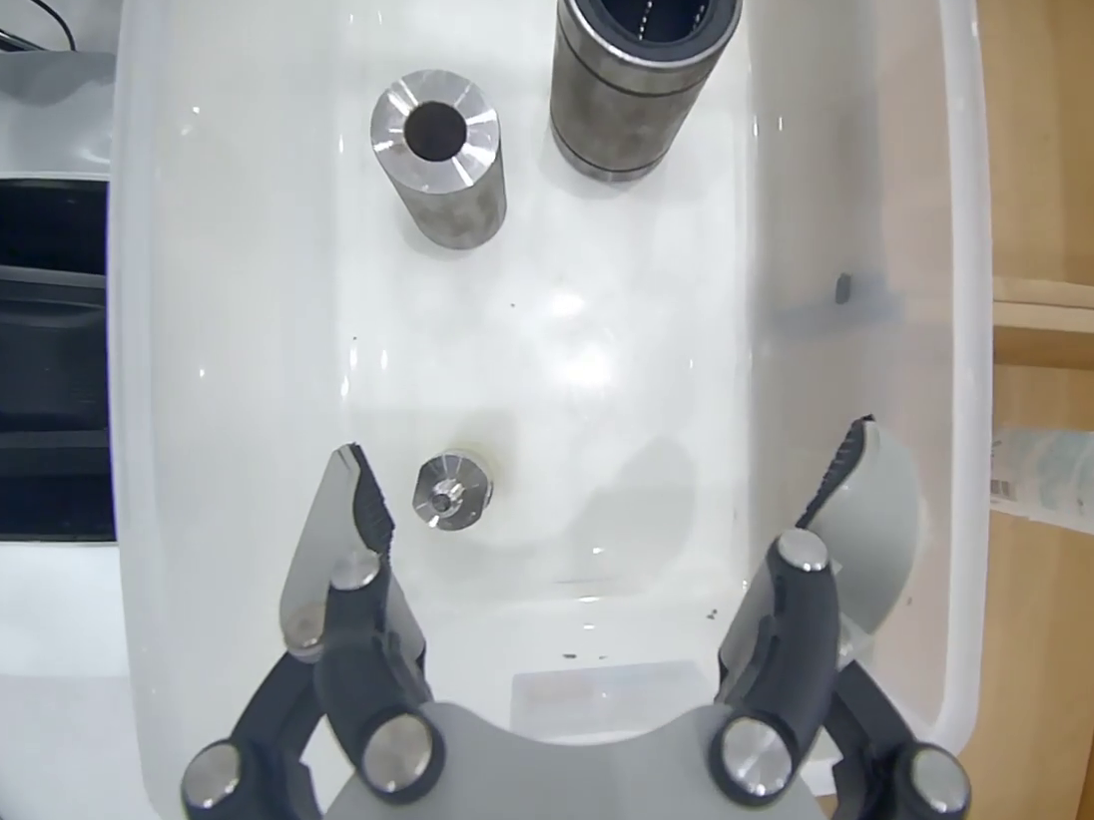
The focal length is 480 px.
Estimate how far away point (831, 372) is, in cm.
16.0
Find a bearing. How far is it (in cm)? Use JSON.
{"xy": [641, 49], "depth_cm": 12.5}
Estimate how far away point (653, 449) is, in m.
0.202
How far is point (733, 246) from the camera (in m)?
0.202
